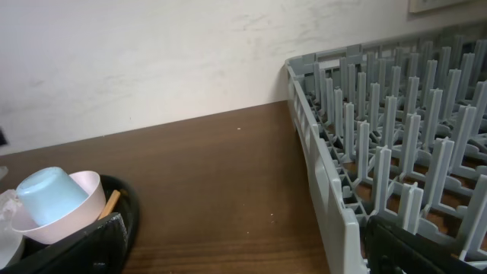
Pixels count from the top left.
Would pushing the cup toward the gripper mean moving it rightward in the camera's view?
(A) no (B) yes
(B)
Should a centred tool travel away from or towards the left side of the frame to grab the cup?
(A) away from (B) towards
(B)
